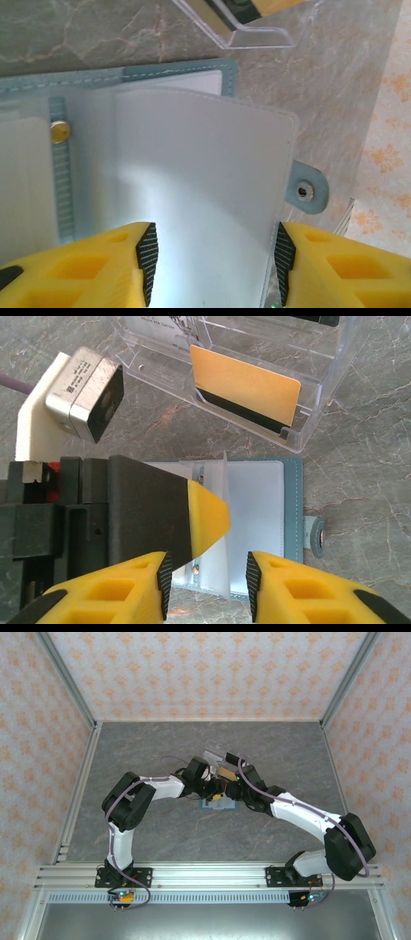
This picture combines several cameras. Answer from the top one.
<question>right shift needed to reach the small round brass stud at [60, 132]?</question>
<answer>No</answer>
